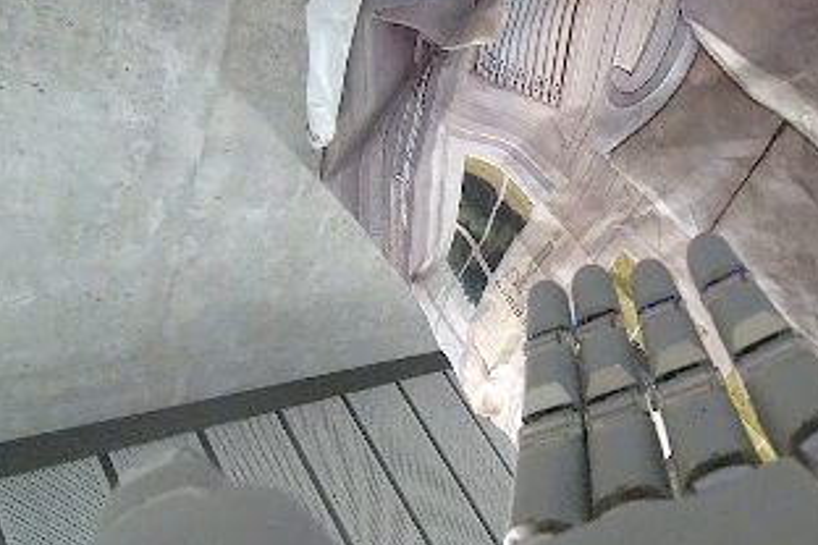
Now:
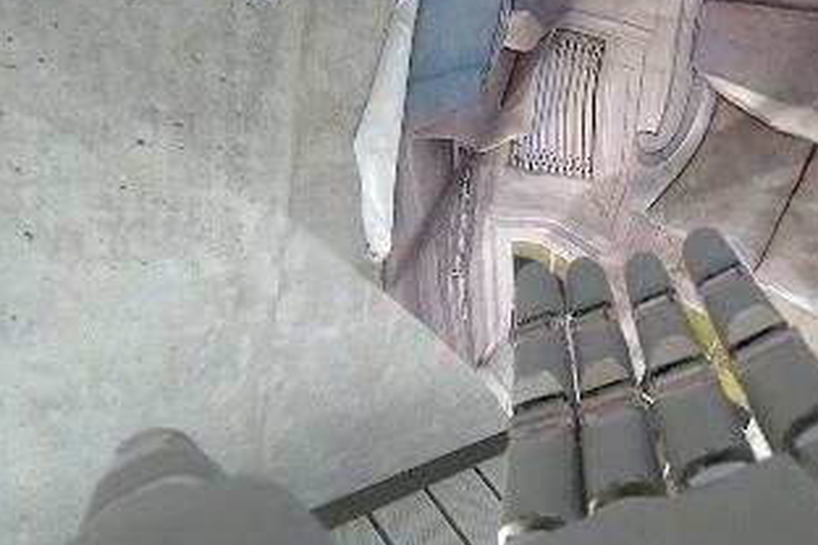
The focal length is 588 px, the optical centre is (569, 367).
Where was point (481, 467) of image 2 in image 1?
[404, 384]
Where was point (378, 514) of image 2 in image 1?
[289, 414]
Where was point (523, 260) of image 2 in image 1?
[474, 178]
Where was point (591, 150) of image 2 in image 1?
[561, 75]
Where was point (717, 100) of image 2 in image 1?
[697, 52]
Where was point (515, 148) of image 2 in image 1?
[482, 54]
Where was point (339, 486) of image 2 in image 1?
[250, 377]
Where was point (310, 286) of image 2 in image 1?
[238, 159]
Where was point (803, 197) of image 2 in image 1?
[764, 173]
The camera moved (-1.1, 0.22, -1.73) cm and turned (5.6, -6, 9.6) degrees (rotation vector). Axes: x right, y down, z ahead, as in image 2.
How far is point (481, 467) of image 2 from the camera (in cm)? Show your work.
Match in image 1: (404, 384)
Lens distortion: small
Corrected for the turn = (404, 384) rotated by (-5.6, 6, -9.6) degrees = (477, 463)
Disparity in x = 477 - 481 = -4 px, too small to triangulate
Depth by eye ≈ 191.9 cm
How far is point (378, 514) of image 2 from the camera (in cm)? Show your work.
Match in image 1: (289, 414)
Lens distortion: small, but non-square pixels can throw off triangulation
Depth by eye ≈ 164.6 cm
